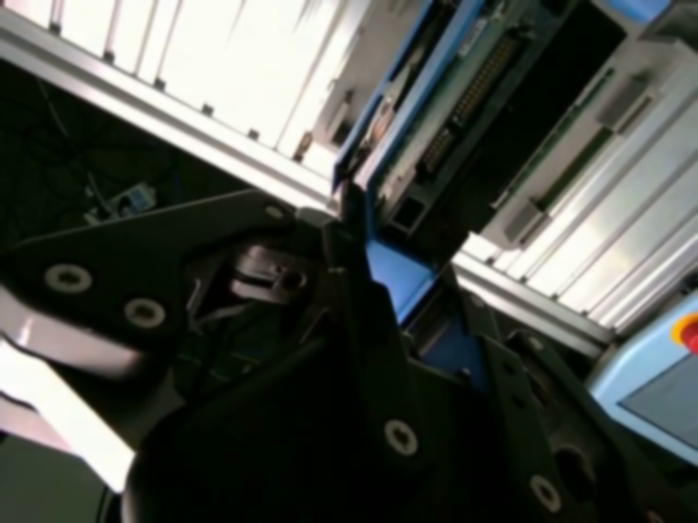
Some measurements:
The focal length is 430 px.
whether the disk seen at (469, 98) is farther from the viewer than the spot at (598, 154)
No
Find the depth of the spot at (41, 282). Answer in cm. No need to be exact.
6 cm
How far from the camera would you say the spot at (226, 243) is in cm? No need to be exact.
9 cm
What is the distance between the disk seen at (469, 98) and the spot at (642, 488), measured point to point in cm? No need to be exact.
10 cm
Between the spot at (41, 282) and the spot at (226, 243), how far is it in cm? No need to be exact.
4 cm
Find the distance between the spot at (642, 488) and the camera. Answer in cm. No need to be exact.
9 cm
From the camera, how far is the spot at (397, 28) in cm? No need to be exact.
30 cm
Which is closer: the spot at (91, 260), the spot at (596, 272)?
The spot at (91, 260)
